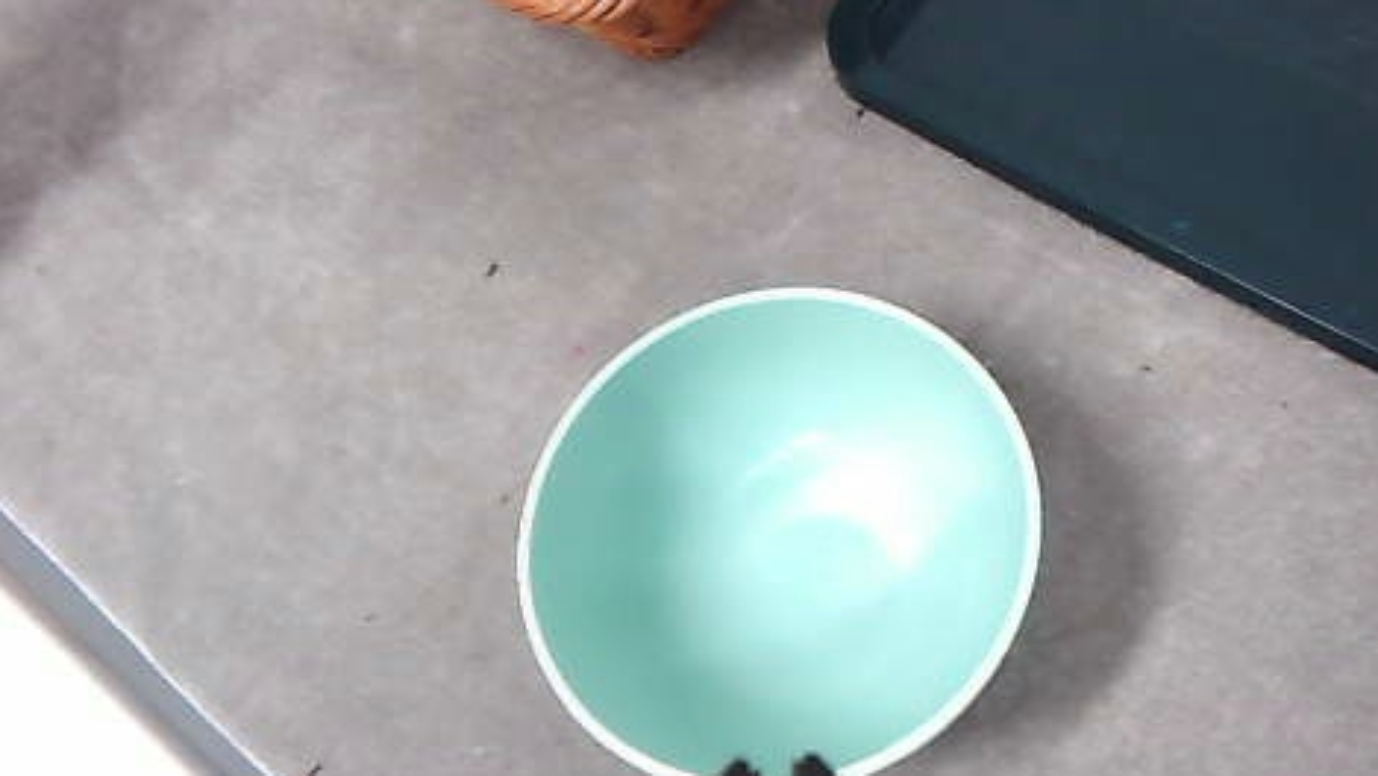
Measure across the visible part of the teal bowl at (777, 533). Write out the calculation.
True span ≈ 11.6 cm
Opposite edges: (519, 551), (1041, 520)
Apparent span = √((1041 - 519)² + (551 - 520)²) = 523 px
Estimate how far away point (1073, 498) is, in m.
0.339
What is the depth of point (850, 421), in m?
0.341
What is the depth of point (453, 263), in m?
0.413
